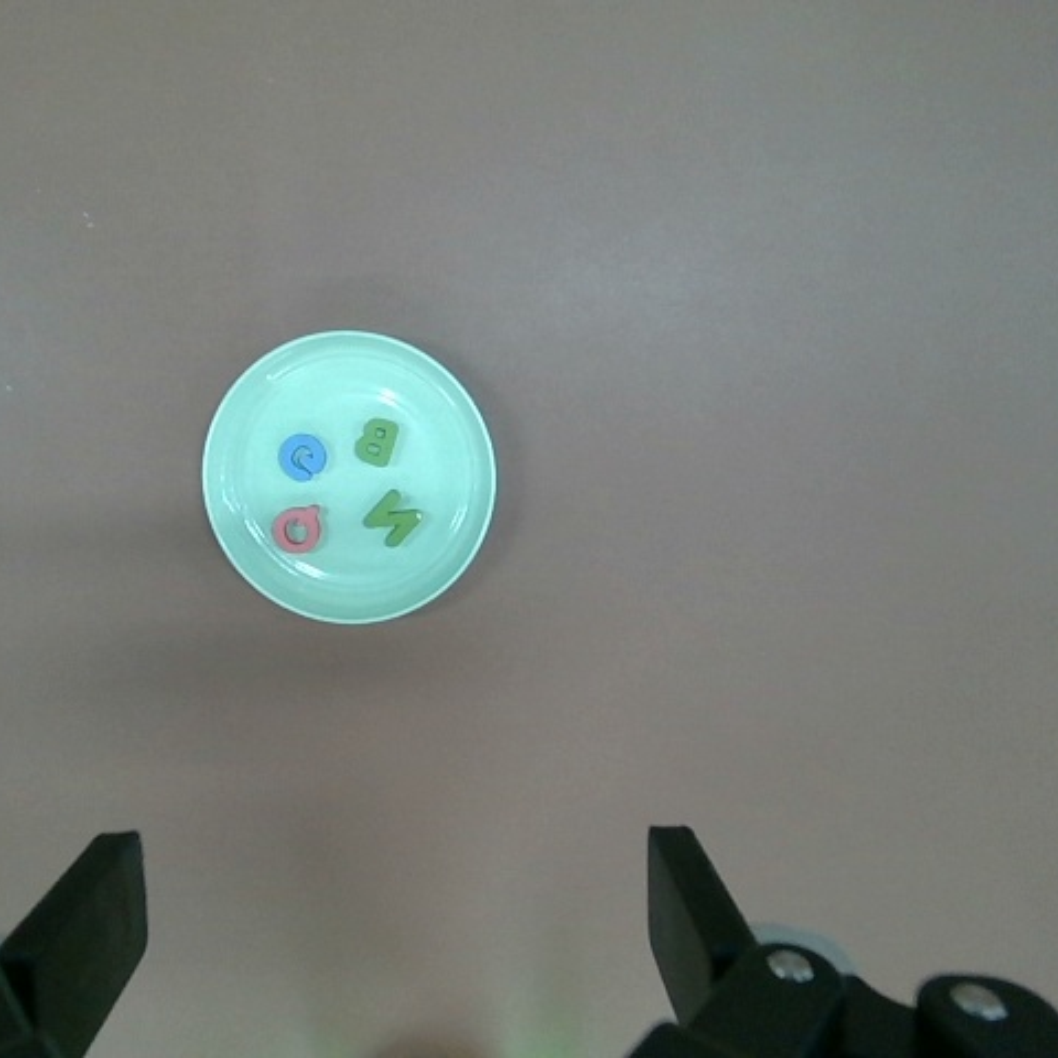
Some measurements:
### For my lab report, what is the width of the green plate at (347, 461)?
Around 7.7 inches

